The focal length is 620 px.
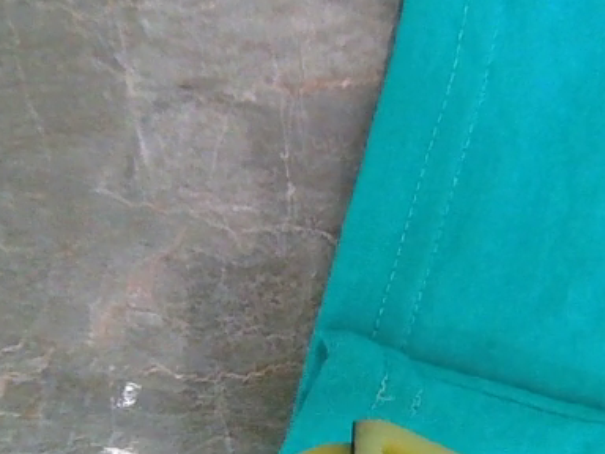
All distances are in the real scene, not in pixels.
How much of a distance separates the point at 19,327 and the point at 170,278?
0.03 meters

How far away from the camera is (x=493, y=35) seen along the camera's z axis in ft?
0.37

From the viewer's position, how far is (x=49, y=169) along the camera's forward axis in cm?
12.0

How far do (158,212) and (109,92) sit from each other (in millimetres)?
24

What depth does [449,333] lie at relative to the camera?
0.388ft

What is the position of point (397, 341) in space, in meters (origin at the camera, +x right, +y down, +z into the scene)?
(0.019, 0.022, 0.120)

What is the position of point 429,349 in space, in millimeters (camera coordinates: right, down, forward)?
(25, 24, 119)

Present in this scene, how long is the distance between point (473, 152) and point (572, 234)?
0.03 meters

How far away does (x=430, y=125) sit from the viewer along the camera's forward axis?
0.372 feet

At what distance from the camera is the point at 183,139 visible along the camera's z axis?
0.12 m

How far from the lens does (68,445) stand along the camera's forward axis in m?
0.13

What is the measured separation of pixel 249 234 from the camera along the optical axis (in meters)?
0.12

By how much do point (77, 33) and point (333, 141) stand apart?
0.05 m

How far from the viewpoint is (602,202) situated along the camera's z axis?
11.4 cm

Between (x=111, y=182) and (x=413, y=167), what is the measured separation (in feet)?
0.19

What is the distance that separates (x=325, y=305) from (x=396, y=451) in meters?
0.04

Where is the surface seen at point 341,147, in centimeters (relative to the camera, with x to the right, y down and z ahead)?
(0.7, -1.5, 11.8)

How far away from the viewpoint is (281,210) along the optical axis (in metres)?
0.12
